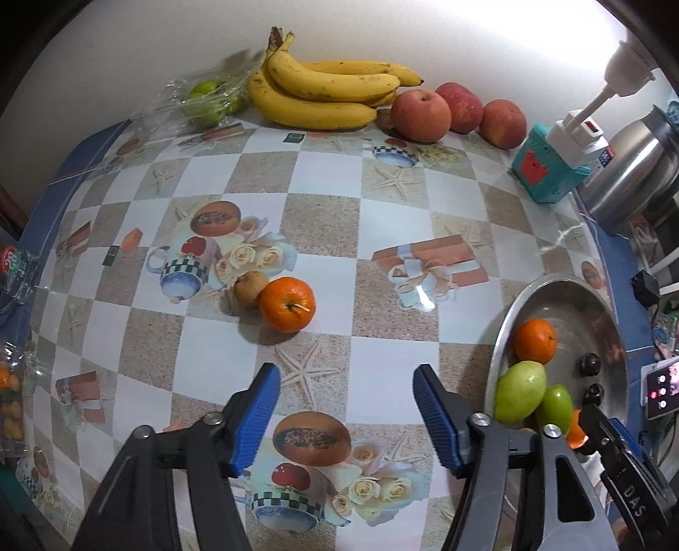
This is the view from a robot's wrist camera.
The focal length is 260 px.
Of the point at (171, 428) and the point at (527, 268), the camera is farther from the point at (527, 268).
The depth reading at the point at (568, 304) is 19.4 cm.
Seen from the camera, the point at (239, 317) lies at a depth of 18.6 cm.
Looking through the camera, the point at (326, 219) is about 21.6 cm away.
